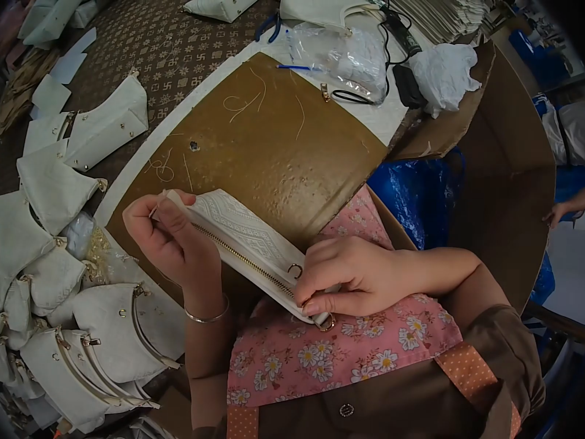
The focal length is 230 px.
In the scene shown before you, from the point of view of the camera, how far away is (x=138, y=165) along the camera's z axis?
33.9cm

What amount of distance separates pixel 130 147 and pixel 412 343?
0.523 m

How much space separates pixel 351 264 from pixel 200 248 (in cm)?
12.7

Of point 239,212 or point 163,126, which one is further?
point 163,126

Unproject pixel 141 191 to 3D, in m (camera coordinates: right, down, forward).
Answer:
(-0.272, -0.052, 0.338)

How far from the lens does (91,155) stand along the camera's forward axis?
0.296m

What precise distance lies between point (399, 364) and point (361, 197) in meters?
0.396

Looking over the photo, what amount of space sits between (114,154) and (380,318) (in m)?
0.514

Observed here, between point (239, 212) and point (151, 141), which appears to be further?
point (151, 141)

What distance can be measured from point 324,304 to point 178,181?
0.306 metres

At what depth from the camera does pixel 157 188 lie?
341 mm

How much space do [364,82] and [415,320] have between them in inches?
16.37

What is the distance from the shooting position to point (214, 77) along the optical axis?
1.161ft

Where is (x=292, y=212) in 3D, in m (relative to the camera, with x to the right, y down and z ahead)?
(0.001, -0.012, 0.367)

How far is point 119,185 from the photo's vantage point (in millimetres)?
335

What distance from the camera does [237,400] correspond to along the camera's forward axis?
0.158 meters

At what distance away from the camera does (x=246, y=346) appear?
0.230 m

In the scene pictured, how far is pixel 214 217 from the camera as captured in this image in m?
0.228

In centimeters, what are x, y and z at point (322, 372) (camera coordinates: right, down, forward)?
(2.9, 13.1, 16.0)

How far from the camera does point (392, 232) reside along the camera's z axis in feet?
1.815
